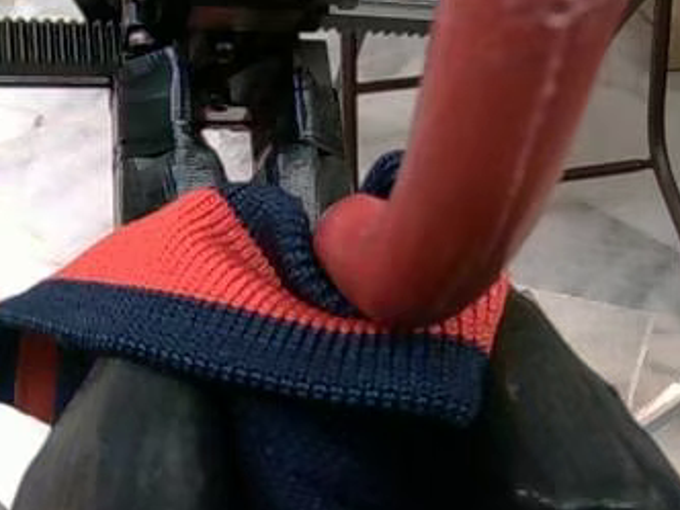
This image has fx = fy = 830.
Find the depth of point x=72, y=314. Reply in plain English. Roughly 7.1 cm.
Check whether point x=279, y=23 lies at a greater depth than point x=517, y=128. yep
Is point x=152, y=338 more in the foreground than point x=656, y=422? yep
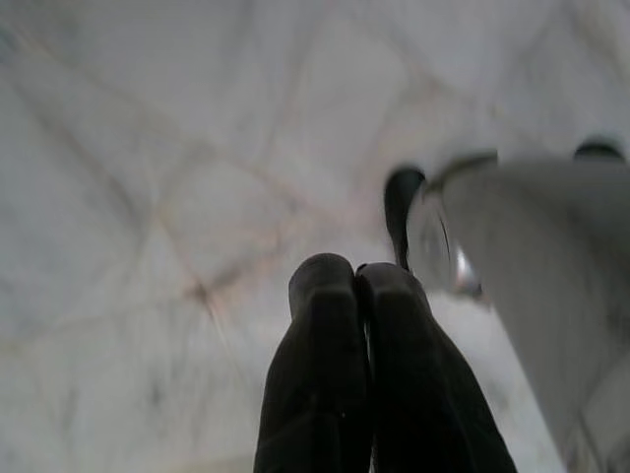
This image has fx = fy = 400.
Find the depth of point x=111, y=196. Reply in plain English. Roughly 63.1 cm.
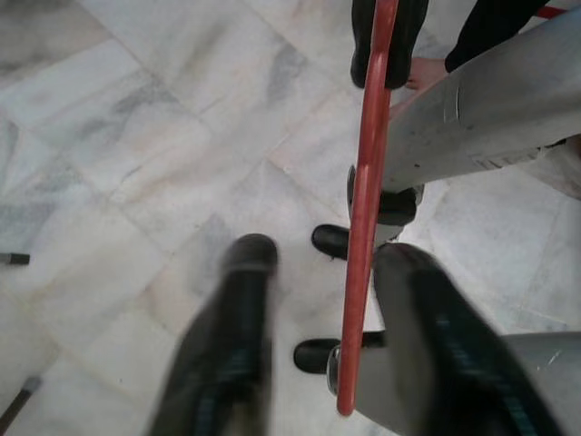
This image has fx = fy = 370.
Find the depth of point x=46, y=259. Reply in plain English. Roughly 80.3 cm.
